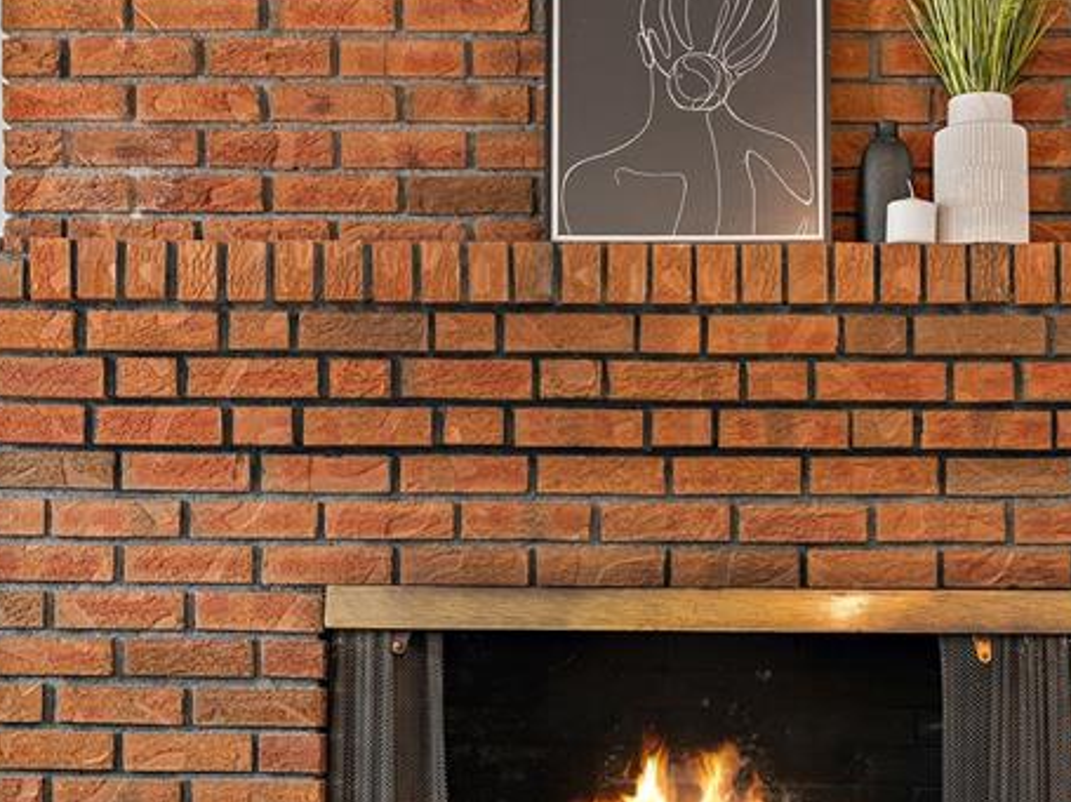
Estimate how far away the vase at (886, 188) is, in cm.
280.0
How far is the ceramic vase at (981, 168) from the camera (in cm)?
278.0
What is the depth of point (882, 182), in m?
2.76
